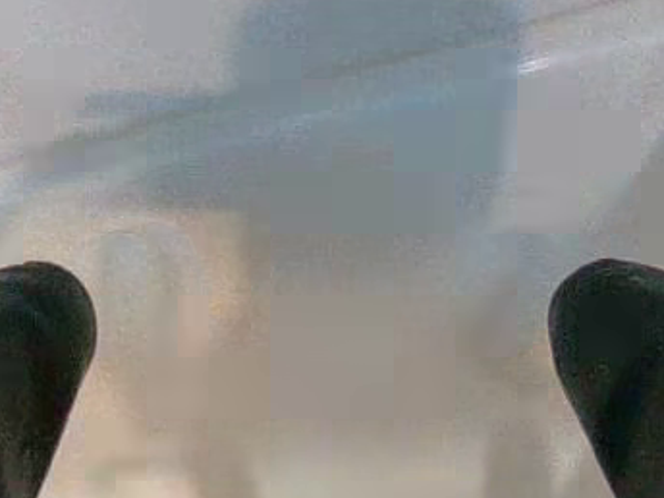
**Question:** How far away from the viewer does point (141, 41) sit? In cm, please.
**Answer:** ~11.2 centimetres

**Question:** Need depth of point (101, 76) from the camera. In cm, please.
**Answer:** ~11.5 centimetres

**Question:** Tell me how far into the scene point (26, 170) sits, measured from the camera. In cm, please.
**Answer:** ~12.6 centimetres

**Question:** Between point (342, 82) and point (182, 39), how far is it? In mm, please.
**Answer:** ~24 millimetres

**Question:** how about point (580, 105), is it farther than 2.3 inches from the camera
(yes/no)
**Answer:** yes

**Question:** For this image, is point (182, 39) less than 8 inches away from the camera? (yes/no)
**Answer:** yes

